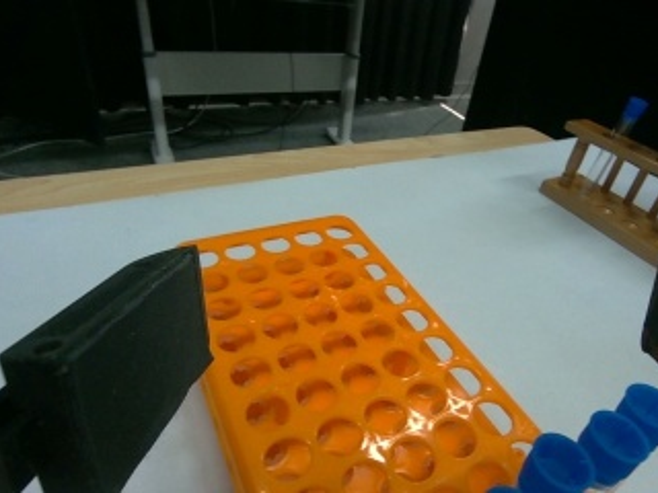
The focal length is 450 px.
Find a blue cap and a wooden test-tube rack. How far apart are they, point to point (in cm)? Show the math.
Blue cap: at (556, 471), depth ≈ 11.5 cm
Wooden test-tube rack: at (646, 233), depth ≈ 44.6 cm
Offset across the image ≈ 23.2 cm
Depth offset = 44.6 - 11.5 = 33.1 cm
Straight-line distance = sqrt(offset across the image^2 + depth offset^2) = sqrt(23.2^2 + 33.1^2) = 40.4 cm
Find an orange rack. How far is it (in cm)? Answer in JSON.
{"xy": [358, 405], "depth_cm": 19.7}
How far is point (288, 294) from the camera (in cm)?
24.9
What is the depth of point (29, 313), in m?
0.270
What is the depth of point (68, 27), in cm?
126.8
